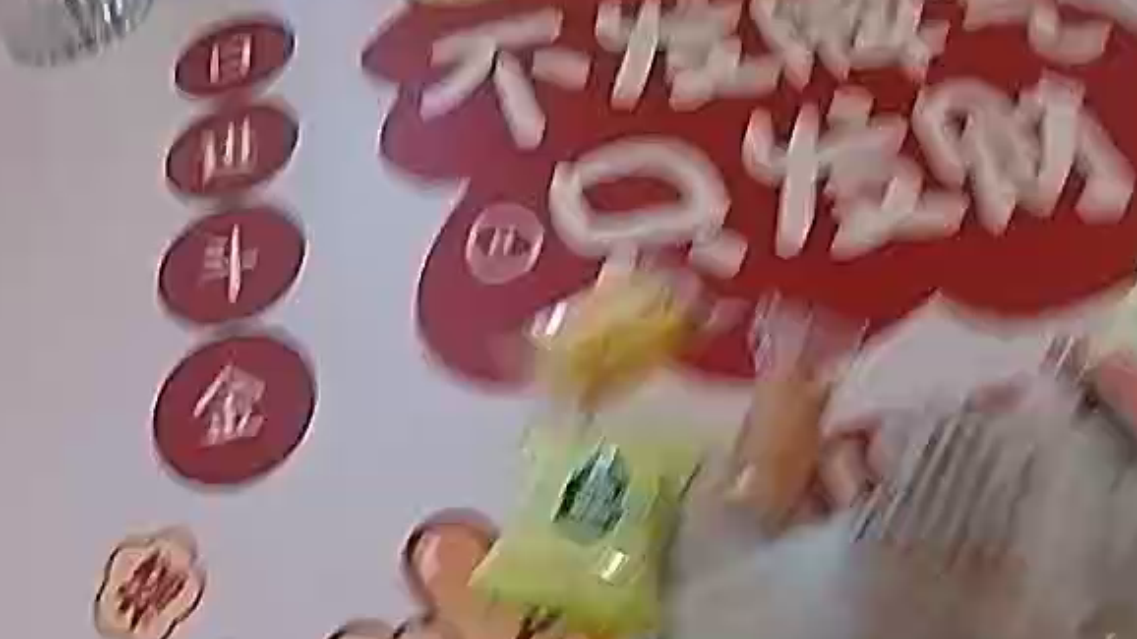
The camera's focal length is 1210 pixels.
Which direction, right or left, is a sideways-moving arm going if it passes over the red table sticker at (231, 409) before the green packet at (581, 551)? Right.
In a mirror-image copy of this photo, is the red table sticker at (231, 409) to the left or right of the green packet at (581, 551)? Right.
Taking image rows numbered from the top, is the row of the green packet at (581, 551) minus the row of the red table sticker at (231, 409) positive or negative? Positive.
